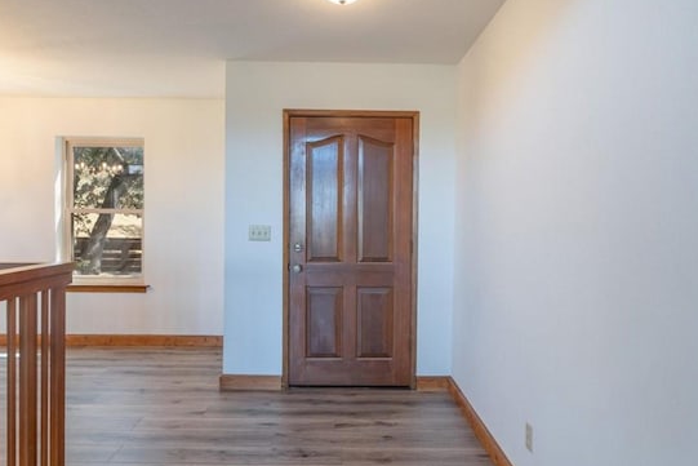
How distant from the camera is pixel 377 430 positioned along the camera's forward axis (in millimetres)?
2675

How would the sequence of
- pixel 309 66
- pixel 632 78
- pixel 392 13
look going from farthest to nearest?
pixel 309 66
pixel 392 13
pixel 632 78

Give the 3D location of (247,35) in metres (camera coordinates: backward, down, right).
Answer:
(-2.73, -1.18, -0.61)

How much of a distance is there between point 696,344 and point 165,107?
4328 mm

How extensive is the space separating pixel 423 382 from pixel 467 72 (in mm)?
2177

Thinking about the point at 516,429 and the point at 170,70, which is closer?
the point at 516,429

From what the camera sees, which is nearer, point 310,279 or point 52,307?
point 52,307

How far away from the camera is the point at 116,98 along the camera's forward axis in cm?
426

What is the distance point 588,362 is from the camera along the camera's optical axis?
148 cm

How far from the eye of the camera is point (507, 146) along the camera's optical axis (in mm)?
2226

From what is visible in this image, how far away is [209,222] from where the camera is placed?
433 cm

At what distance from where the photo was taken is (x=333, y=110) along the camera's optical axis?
3.25 metres

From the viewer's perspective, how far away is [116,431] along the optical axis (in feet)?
8.65

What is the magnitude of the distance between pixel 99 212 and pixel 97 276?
62cm

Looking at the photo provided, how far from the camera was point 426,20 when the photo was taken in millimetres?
2496

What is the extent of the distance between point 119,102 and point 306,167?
221 cm

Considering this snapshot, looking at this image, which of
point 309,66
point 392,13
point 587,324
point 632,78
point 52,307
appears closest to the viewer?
point 632,78

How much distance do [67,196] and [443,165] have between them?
3555 millimetres

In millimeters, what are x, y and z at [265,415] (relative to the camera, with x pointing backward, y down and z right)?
(-2881, 1134, -523)

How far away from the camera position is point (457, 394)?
3094 millimetres

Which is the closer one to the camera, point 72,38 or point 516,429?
point 516,429

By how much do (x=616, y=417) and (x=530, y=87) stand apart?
4.31ft

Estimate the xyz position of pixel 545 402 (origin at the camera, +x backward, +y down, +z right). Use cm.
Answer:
(-180, 66, 77)
